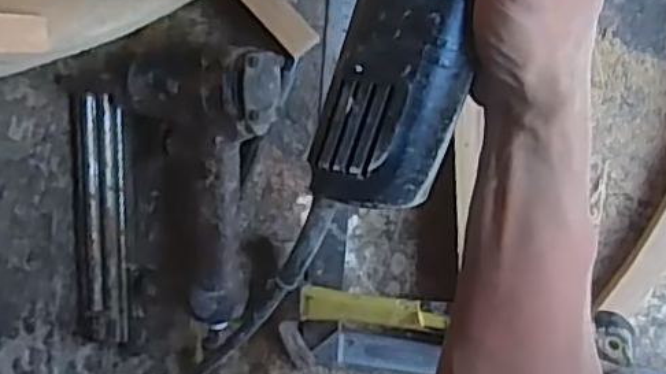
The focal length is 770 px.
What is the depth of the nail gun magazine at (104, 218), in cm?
58.3
